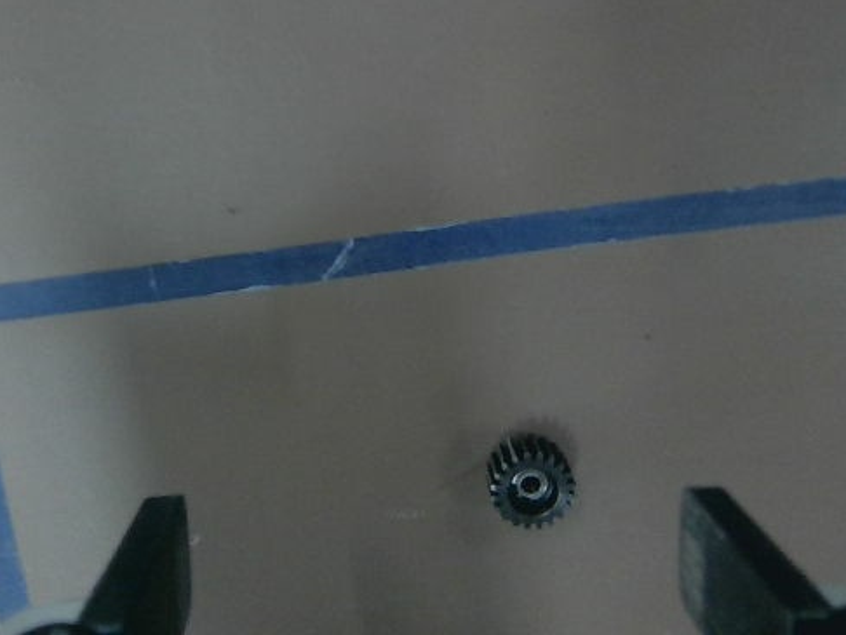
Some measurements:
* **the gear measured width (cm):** 2.2
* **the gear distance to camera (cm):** 21.1
